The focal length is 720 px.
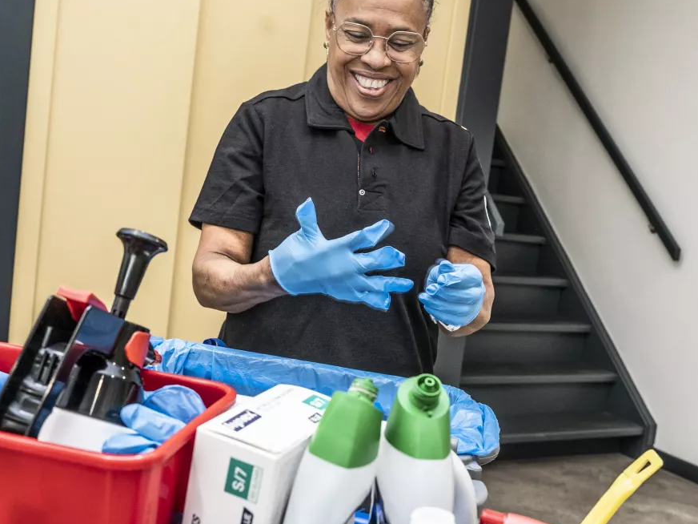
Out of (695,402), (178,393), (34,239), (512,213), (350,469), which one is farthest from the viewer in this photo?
(512,213)

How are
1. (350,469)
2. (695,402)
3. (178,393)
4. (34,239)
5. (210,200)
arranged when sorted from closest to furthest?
(350,469) < (178,393) < (210,200) < (34,239) < (695,402)

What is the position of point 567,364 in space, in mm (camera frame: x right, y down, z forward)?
(1045, 489, 3550)

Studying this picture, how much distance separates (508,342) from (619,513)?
3.00 feet

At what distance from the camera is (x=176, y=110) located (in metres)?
2.19

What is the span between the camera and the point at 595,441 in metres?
3.31

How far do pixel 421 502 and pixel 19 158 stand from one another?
1.85 m

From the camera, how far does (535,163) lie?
4.05 metres

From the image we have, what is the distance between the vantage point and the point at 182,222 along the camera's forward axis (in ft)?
7.57

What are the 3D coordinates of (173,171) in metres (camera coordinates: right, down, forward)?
(-0.55, -0.29, 2.21)

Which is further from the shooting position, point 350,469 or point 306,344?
point 306,344

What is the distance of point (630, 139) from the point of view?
11.3 feet

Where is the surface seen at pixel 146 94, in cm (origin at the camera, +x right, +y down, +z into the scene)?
(-62, -51, 213)

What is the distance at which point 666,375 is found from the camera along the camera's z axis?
10.7 feet

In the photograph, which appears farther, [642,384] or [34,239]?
[642,384]

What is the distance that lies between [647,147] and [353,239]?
2.94 m

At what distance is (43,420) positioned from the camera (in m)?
0.49

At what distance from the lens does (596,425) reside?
3.28 meters

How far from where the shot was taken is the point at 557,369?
3413 millimetres

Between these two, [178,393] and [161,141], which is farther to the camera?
[161,141]

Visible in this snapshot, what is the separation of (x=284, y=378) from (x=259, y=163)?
477 mm

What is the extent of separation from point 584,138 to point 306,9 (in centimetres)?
187

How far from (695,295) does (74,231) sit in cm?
250
